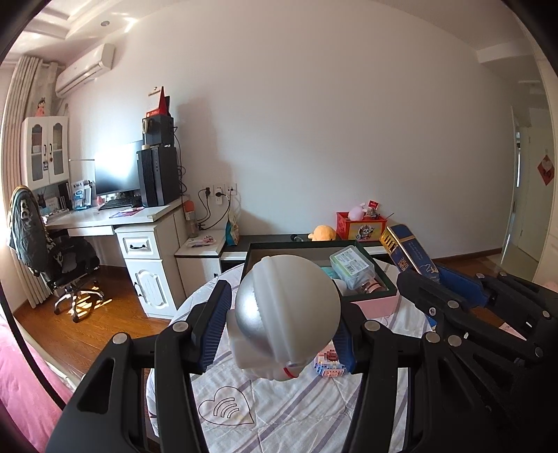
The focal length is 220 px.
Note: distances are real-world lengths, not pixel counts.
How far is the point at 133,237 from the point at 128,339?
1.204m

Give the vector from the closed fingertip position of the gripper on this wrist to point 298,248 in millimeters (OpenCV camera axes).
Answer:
(60, 13, 407)

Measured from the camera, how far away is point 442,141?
53.71 inches

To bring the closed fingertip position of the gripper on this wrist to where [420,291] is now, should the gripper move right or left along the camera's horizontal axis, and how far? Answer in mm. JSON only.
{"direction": "right", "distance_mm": 86}

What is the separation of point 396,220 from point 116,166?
226.5cm

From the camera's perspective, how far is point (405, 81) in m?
1.214

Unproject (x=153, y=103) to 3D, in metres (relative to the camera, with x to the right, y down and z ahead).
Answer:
(-0.769, -0.808, 1.045)

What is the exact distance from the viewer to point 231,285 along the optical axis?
45.2cm

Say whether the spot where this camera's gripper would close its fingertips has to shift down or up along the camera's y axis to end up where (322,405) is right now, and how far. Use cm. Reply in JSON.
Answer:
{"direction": "down", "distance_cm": 17.8}

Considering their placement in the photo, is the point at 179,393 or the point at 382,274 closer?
the point at 179,393

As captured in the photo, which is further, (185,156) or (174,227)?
(185,156)

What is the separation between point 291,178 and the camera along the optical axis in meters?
1.477

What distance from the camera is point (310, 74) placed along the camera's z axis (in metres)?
1.243

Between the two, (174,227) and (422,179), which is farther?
(422,179)

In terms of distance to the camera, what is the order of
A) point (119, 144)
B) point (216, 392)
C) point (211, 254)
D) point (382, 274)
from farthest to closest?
point (119, 144)
point (211, 254)
point (382, 274)
point (216, 392)

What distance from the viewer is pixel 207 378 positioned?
22.9 cm

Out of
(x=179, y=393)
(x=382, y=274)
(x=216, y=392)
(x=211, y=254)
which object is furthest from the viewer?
(x=211, y=254)

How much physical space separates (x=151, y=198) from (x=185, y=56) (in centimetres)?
114.9

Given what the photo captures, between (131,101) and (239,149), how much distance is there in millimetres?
1073

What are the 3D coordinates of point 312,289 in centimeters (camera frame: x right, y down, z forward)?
(1.3, 2.1, 7.2)

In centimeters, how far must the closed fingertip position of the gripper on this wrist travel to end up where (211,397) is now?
20.6

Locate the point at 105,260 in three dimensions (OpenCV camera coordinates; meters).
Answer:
(-1.778, 0.328, 1.733)

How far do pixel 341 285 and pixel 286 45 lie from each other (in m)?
1.672

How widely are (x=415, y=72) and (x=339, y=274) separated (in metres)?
1.980

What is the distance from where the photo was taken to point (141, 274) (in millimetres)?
1105

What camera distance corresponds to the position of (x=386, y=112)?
132.0 centimetres

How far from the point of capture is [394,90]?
1254mm
